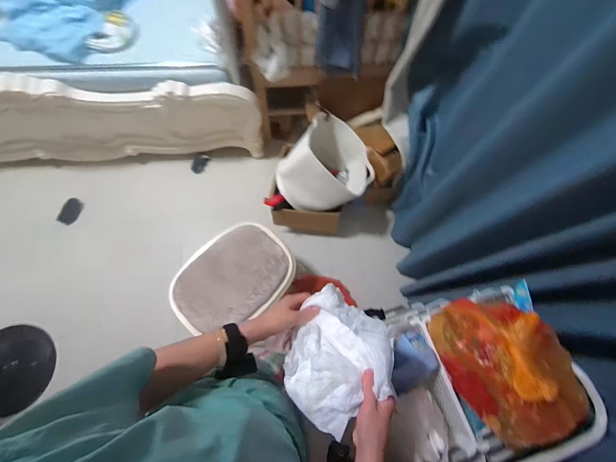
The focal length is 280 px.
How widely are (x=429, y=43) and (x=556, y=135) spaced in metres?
0.550

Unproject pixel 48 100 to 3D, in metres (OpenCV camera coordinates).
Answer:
(-1.085, -0.545, 1.190)

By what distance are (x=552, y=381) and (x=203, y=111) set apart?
5.140ft

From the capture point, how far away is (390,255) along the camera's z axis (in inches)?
55.07

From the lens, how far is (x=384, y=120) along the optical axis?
116.0 centimetres

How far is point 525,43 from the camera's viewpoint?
656mm

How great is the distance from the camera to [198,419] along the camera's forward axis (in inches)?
11.07

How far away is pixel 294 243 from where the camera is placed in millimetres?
1446

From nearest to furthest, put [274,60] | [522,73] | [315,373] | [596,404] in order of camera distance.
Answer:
[315,373] < [596,404] < [522,73] < [274,60]

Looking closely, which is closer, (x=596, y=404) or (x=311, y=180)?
(x=596, y=404)

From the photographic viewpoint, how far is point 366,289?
4.615 ft

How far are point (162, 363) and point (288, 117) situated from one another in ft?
4.878

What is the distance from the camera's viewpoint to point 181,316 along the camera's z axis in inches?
38.72

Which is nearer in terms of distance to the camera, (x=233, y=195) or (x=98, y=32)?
(x=98, y=32)

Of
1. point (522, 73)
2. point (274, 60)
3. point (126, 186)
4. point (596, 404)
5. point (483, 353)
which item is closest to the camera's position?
point (483, 353)

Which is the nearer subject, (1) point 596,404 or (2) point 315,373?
(2) point 315,373

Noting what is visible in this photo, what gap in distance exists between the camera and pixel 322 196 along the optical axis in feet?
4.068

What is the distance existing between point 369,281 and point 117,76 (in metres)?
1.437

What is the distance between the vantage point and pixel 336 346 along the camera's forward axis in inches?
19.80

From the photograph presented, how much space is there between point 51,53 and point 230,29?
2.412ft

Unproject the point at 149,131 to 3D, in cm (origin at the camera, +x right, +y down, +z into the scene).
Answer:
(-80.9, -50.6, 144.9)

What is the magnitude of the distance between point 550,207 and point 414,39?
691mm

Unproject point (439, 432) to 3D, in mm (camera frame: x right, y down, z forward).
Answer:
(257, 393, 555)
